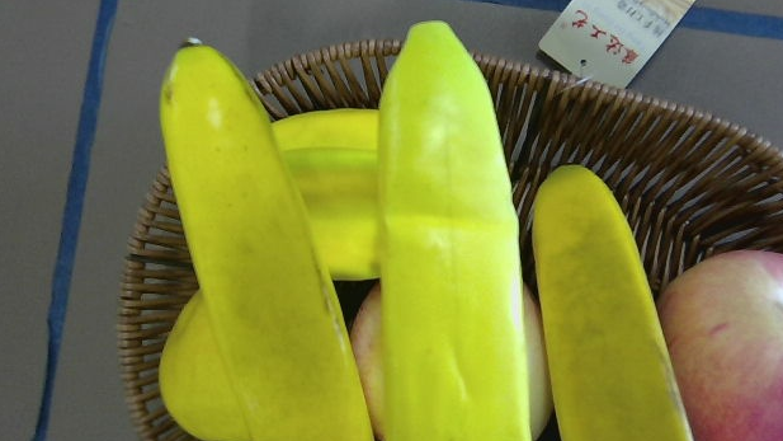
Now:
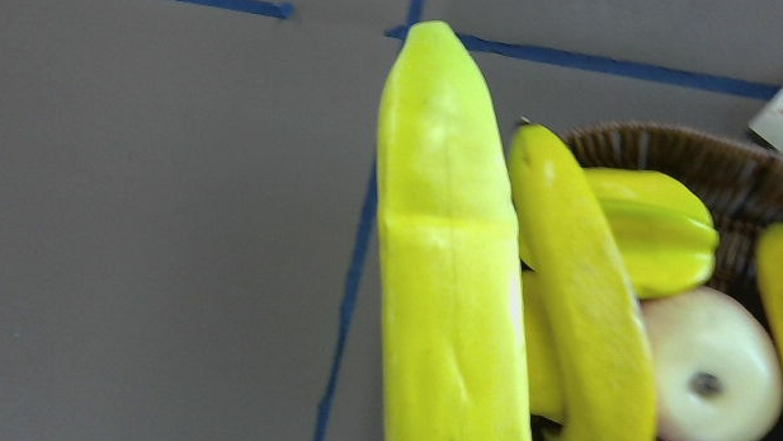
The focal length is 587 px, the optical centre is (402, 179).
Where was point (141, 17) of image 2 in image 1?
out of view
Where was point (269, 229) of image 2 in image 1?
out of view
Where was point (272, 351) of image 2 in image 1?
out of view
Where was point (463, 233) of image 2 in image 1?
moved
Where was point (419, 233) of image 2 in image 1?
moved
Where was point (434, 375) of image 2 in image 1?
moved
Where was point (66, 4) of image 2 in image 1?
out of view
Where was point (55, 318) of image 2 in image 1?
out of view
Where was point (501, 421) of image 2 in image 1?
moved
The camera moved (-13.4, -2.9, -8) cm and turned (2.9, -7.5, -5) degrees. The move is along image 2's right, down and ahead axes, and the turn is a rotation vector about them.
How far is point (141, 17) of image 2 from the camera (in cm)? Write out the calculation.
Same point in image 1: out of view, so can't triangulate
Depth by eye ~ 46.2 cm
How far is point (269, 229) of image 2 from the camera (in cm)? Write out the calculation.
Same point in image 1: out of view, so can't triangulate
Depth by eye ~ 42.2 cm
